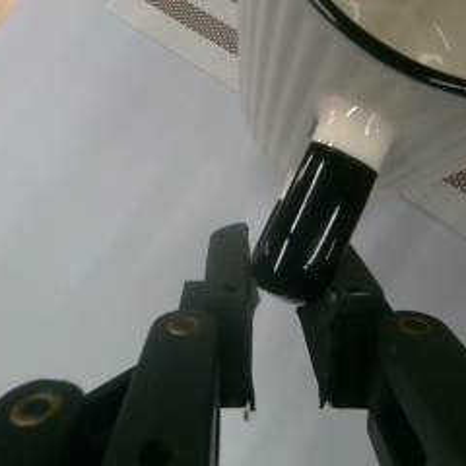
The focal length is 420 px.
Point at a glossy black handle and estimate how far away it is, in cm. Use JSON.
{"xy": [317, 212], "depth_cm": 6.7}
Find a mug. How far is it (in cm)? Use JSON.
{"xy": [397, 88], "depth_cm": 5.5}
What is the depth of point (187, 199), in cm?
19.7
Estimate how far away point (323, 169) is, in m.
0.07
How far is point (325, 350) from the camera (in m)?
0.08
